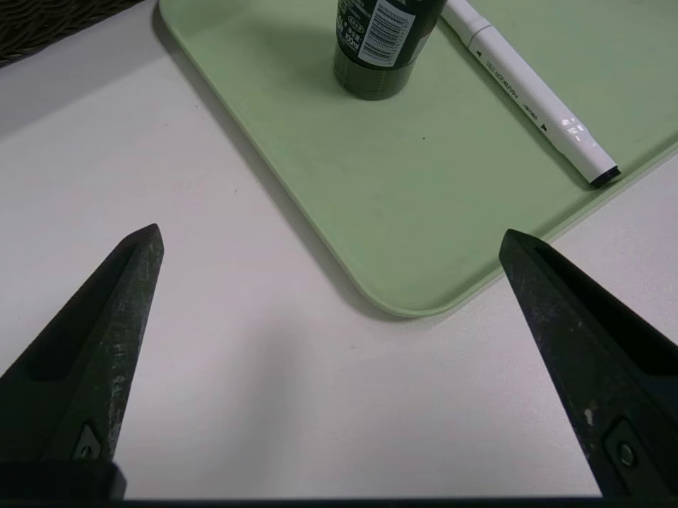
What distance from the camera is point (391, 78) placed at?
261 mm

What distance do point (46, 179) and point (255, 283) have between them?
135 mm

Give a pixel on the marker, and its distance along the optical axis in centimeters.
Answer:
(532,91), 27.0 centimeters

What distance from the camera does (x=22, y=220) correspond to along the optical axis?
0.232m

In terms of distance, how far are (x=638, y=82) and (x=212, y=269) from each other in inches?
11.20

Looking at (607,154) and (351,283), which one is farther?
(607,154)

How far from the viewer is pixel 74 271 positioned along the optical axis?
0.225 metres

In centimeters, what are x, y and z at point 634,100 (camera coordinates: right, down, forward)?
(18.0, -9.4, 29.5)

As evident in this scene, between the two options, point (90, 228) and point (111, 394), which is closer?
point (111, 394)

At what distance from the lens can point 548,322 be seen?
0.104 meters

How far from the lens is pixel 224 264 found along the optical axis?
23.5 centimetres

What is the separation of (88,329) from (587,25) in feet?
1.161

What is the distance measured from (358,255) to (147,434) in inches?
5.32

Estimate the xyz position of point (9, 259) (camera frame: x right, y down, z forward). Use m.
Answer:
(-0.174, 0.003, 0.224)

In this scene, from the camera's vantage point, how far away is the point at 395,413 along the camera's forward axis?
0.718ft

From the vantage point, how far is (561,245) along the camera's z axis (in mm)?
259

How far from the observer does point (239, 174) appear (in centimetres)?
25.4

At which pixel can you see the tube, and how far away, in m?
(380, 43), 0.234 m
